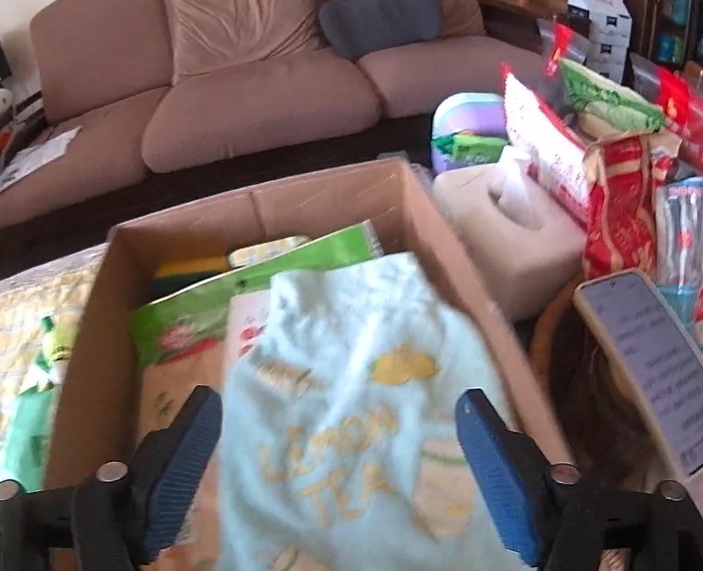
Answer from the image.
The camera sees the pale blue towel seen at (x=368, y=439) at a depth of 209 mm.
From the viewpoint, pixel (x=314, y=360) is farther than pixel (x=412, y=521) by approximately 85 mm.
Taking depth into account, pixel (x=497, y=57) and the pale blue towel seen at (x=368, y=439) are 1230 mm apart.
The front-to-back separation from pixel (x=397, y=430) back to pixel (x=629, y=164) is 59 mm.
